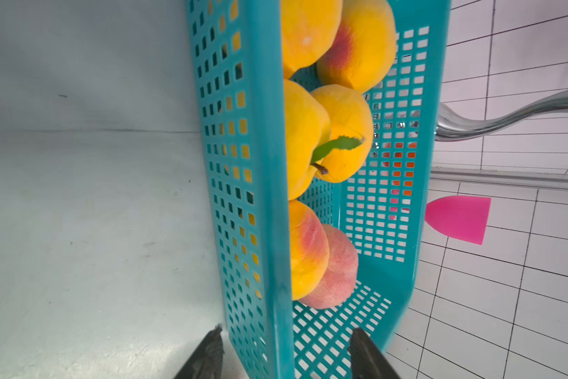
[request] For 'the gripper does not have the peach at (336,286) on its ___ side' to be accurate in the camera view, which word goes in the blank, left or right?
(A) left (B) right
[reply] A
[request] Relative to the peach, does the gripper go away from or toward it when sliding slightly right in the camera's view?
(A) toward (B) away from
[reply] A
